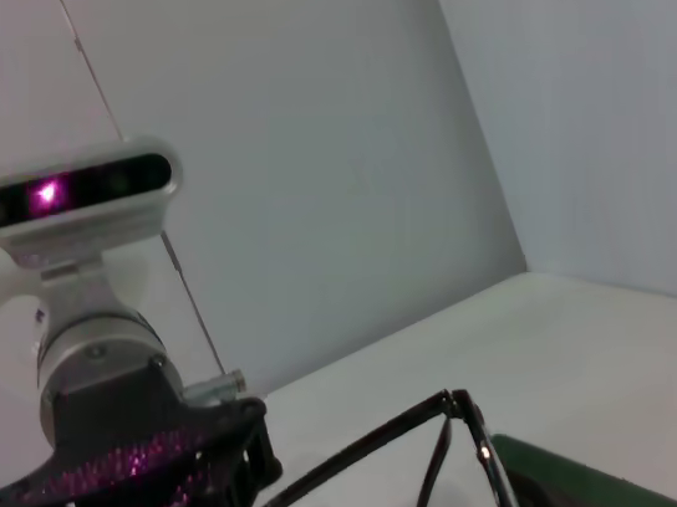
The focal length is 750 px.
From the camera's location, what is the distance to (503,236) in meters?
0.866

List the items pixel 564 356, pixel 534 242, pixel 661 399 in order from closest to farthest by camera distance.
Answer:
pixel 661 399 → pixel 564 356 → pixel 534 242

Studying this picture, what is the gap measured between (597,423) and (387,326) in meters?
0.328

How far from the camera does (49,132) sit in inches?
26.57

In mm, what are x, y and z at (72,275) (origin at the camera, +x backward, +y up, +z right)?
(-364, -10, -126)

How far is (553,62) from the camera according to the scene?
67.3cm

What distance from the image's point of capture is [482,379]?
0.649 metres

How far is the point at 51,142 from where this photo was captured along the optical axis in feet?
2.218

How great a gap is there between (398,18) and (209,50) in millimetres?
204

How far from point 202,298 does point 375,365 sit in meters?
0.185

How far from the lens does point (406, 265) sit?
822 millimetres

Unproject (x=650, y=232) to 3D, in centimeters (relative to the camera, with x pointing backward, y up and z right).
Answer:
(-65.7, 1.8, 27.2)

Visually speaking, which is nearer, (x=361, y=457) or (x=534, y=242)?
(x=361, y=457)

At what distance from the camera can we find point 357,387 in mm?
723

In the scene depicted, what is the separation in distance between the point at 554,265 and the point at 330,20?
35.5cm

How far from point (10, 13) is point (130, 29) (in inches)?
3.85

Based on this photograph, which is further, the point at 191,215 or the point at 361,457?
the point at 191,215

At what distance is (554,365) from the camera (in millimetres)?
630

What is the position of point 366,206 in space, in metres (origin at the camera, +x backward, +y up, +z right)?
(-0.796, 0.050, 0.030)

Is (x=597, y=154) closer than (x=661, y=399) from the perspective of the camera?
No

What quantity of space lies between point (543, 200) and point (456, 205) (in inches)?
3.83

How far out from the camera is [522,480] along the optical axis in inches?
13.99

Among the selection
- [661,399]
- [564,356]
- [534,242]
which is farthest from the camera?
[534,242]
